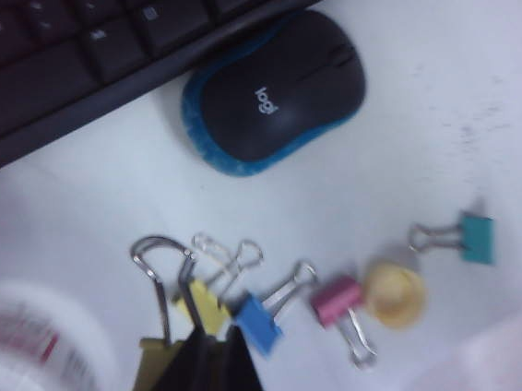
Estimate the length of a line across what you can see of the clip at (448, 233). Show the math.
Actual size ≈ 4.3 cm
Edges: (412, 227), (491, 242)
Size in the image = √((491 - 412)² + (242 - 227)²) = 80 px
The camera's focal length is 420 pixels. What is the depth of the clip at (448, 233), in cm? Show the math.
Depth = focal length · actual size / size in the image = 420 · 4.3 / 80 = 22.6 cm
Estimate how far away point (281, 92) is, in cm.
17.6
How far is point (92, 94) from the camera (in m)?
0.18
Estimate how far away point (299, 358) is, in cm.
21.7
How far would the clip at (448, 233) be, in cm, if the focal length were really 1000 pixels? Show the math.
Depth = focal length · actual size / size in the image = 1000 · 4.3 / 80 = 53.8 cm
